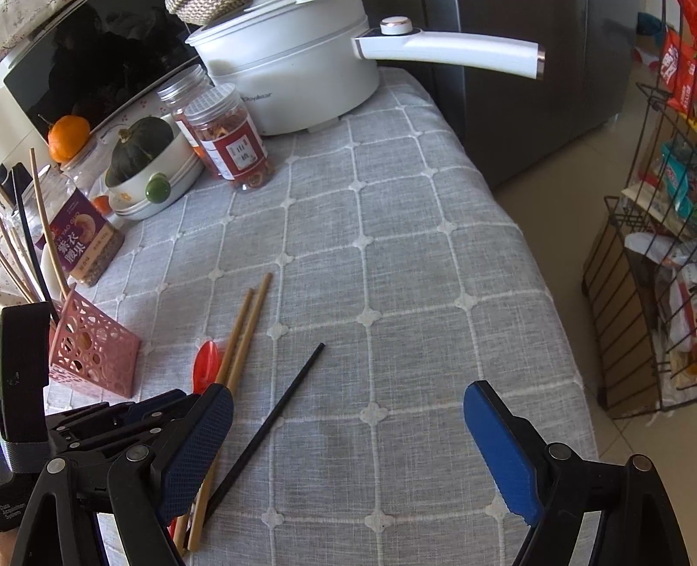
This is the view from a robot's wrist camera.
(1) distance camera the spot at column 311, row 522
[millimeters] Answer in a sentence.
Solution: The range from the camera to the spot at column 311, row 522 is 167 mm.
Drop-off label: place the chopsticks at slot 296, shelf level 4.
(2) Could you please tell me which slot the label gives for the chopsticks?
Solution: The label says the chopsticks should go at slot 296.
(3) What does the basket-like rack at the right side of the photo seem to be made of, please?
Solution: Dark metal wire
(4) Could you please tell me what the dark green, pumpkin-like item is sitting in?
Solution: It is sitting in a white bowl.
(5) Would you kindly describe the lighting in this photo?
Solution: Soft, fairly even indoor light
